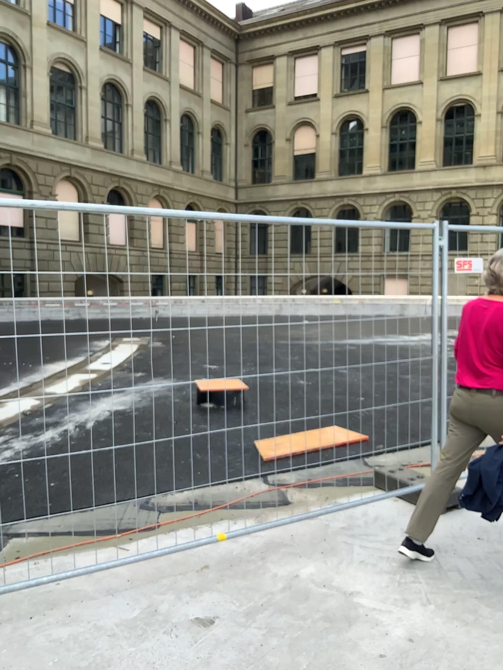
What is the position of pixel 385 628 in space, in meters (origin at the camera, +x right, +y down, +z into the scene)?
(0.60, 1.34, 2.55)

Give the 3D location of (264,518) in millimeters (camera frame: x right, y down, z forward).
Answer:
(80, 1239, 3766)

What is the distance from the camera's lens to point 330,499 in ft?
13.4

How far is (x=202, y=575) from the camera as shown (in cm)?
302

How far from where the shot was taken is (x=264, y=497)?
412cm

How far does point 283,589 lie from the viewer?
2893 millimetres

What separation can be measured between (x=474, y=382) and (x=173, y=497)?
7.30 feet

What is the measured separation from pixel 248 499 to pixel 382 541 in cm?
105

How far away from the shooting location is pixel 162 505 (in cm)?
393

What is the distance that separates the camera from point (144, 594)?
285cm

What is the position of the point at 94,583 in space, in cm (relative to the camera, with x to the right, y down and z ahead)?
(-83, 132, 295)

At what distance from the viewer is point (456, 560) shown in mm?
3152

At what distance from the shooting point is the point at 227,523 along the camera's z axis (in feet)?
12.1

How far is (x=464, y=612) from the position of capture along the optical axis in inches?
105

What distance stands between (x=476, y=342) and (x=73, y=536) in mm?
2681
